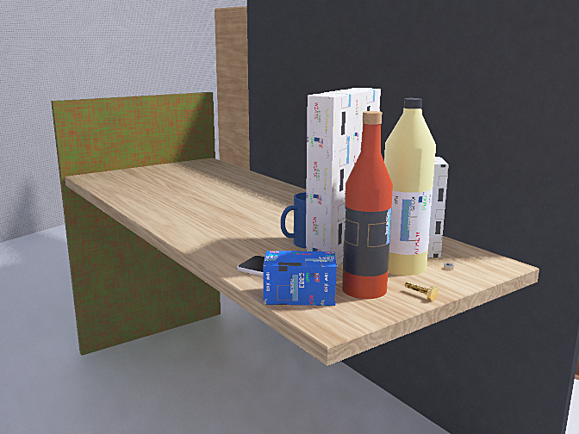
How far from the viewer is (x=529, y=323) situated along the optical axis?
1.334 m

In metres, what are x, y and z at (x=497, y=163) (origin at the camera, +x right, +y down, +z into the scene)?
(0.470, -0.122, 1.331)

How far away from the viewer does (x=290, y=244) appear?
1.227 metres

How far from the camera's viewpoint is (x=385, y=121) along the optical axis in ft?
5.234

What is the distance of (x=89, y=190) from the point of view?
1.641 metres

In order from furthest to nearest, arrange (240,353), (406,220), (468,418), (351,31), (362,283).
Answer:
(240,353)
(351,31)
(468,418)
(406,220)
(362,283)

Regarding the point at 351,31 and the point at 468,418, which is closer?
the point at 468,418

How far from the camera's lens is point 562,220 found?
1.227m

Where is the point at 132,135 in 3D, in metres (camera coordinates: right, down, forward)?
(-0.505, -0.262, 1.897)

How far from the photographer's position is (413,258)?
3.477ft

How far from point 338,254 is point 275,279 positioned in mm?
208

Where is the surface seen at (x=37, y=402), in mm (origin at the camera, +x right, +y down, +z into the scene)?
(-736, 543, 1726)

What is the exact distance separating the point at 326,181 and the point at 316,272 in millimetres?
190

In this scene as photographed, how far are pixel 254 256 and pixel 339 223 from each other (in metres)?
0.177

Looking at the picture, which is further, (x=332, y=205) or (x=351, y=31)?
(x=351, y=31)

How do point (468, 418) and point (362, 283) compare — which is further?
point (468, 418)

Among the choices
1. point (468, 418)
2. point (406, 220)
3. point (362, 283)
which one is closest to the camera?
point (362, 283)

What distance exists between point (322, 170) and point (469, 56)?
54.3 cm

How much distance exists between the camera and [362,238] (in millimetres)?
943

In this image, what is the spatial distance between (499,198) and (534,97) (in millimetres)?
238

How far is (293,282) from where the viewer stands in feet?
3.073

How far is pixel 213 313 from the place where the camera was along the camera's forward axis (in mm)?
2254

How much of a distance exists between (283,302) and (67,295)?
5.737ft
